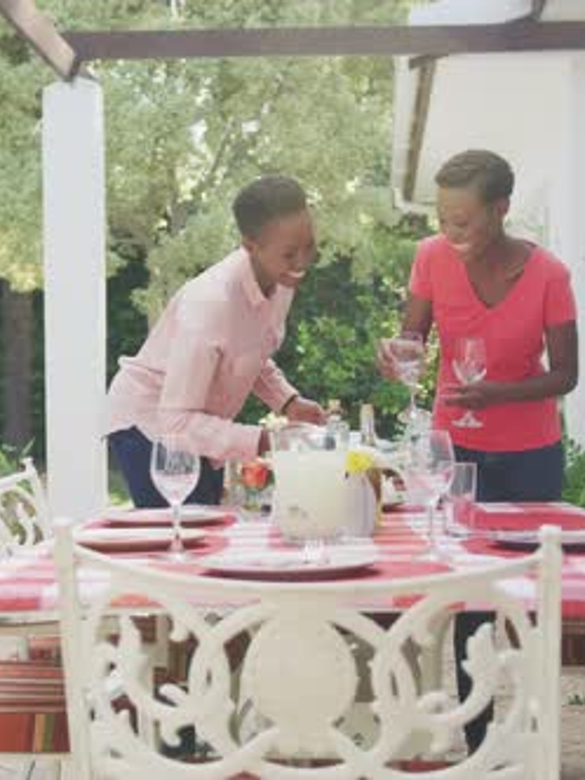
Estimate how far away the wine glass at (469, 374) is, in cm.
383.2
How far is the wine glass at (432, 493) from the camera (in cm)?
304.7
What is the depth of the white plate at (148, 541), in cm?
324.0
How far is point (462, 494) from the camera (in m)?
3.178
